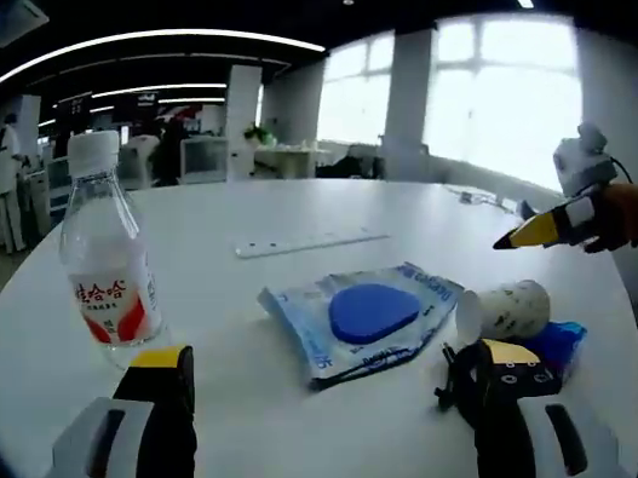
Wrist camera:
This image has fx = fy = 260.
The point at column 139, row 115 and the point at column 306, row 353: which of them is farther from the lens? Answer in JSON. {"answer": "point at column 139, row 115"}
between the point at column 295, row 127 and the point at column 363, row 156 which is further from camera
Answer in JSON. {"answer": "point at column 295, row 127"}
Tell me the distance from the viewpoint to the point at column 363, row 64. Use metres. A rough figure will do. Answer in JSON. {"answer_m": 3.2}
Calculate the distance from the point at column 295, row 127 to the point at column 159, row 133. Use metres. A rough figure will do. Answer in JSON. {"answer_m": 3.6}
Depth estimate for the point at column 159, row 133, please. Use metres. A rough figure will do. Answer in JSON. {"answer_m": 1.9}
